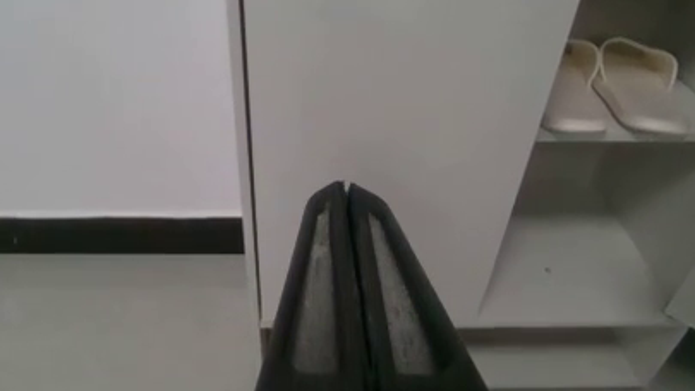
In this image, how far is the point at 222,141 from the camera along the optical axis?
2.698 feet

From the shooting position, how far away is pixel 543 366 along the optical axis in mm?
809

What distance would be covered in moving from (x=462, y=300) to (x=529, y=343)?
0.23 metres

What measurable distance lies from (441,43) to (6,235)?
30.51 inches

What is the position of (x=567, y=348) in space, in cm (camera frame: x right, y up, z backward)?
(31.1, -22.0, -82.5)

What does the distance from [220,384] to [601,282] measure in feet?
1.73

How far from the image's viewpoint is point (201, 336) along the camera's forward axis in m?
0.81

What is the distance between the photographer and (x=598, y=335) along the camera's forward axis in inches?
33.41

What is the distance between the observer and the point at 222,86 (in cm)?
77.1

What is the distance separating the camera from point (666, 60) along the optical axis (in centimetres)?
67.7

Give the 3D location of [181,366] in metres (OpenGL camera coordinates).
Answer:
(-0.236, -0.242, -0.776)

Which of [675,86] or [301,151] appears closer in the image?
[301,151]

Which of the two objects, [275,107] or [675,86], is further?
[675,86]

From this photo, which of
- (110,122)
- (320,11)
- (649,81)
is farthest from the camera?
(110,122)

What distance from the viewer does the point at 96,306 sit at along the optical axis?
840 mm

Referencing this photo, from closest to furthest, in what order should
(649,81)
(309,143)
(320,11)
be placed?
(320,11) → (309,143) → (649,81)

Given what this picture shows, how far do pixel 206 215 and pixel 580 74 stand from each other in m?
0.56

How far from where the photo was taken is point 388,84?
478 millimetres

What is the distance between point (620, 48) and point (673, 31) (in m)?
0.11

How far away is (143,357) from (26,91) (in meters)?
0.40

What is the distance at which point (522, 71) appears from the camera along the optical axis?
0.49 m

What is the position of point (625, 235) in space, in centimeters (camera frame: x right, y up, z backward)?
(38.8, -5.8, -82.9)

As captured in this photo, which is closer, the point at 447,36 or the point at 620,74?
the point at 447,36
